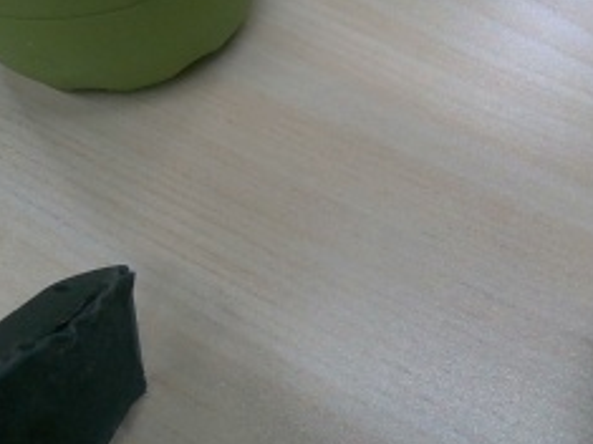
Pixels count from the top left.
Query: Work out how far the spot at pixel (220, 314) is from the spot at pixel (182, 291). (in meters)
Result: 0.009 m
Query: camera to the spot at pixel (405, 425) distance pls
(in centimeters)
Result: 9.2 cm
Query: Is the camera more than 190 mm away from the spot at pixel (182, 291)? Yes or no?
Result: No
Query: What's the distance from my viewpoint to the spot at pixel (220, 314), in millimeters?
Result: 105 mm
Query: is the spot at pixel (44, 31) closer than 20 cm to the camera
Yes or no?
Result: Yes
